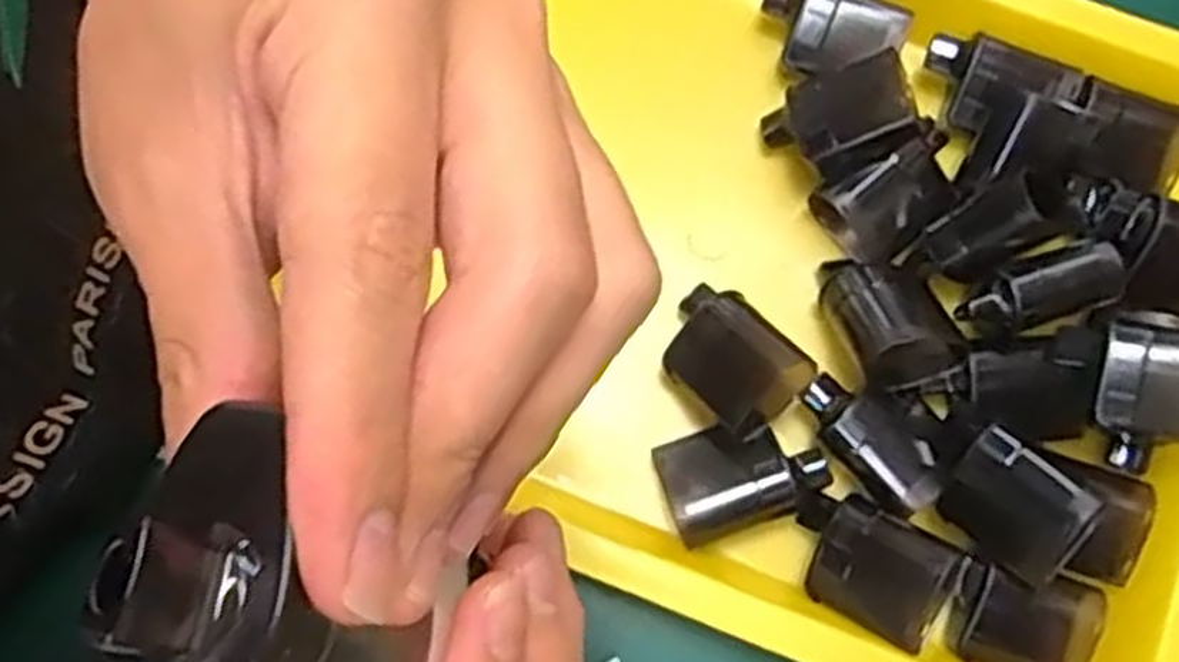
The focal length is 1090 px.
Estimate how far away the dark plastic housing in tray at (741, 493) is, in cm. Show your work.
Edge pixels: (669, 512), (824, 455)
Actual size ≈ 5.7 cm
Size in pixels = √((824 - 669)² + (512 - 455)²) = 165 px
Depth = focal length · actual size / size in pixels = 1090 · 5.7 / 165 = 37.7 cm
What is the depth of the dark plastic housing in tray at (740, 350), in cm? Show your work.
Edge pixels: (679, 305), (790, 403)
Actual size ≈ 5.2 cm
Size in pixels = √((790 - 679)² + (403 - 305)²) = 148 px
Depth = focal length · actual size / size in pixels = 1090 · 5.2 / 148 = 38.3 cm
